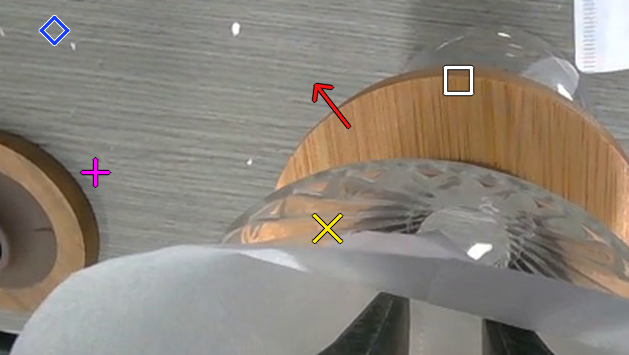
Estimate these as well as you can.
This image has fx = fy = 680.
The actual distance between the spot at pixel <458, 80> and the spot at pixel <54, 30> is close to 25 centimeters.
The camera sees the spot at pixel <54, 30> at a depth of 35 centimeters.
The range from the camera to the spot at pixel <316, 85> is 32 centimeters.
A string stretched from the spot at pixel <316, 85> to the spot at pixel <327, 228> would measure 18 centimeters.
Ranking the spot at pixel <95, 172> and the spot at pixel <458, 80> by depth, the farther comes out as the spot at pixel <95, 172>.
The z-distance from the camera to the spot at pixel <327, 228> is 14 centimeters.
